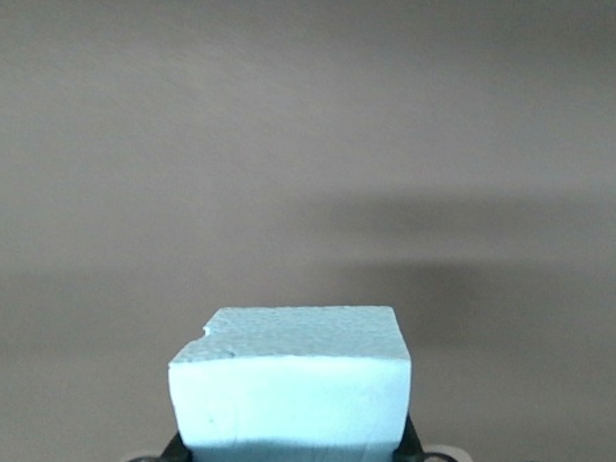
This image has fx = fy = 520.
Relative to the camera, pixel <292, 460> sits at a depth of 11.9 cm.
From the lens, pixel <24, 348> is about 41.1 cm away.
The depth of the block at <293, 377> is 11.7 cm.
Along the camera's viewing axis, pixel <178, 61> is 36.1 cm out.
From where the picture was taken, pixel <298, 84> is about 36.0 cm away.
Between pixel <183, 425> and pixel <33, 1>, the lens is nearest to pixel <183, 425>.
The distance from the camera to pixel <54, 248> comes out to 39.3 cm.
